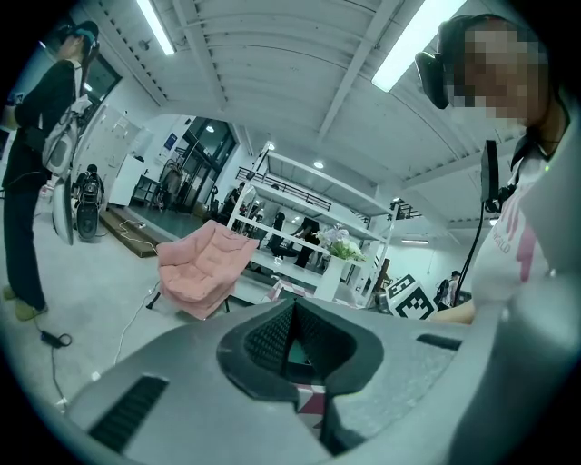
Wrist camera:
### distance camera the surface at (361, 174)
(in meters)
About 2.37 m.

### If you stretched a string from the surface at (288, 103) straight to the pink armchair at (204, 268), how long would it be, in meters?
About 2.57 m.

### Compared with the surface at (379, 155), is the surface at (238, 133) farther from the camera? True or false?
True.

